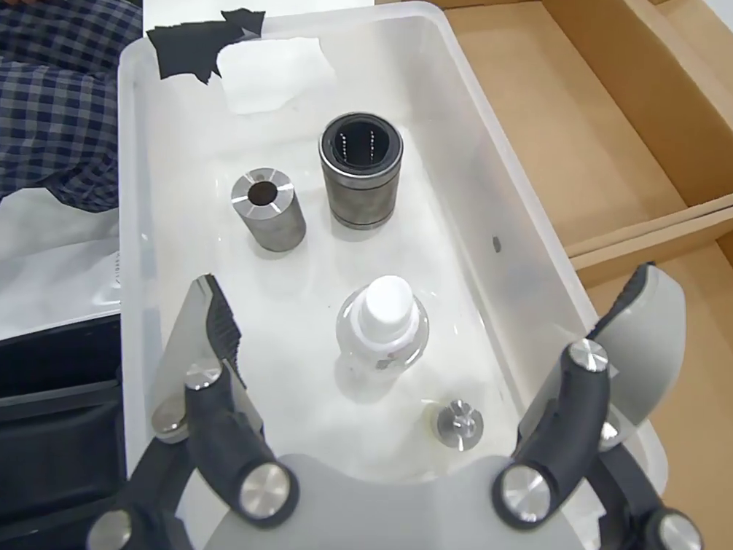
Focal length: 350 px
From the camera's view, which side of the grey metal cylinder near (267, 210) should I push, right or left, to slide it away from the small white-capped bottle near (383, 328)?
Right.
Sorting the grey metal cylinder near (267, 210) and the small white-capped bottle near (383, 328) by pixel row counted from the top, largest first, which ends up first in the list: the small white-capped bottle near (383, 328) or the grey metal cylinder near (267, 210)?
The small white-capped bottle.
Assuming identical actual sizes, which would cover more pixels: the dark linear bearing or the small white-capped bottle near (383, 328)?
The small white-capped bottle.
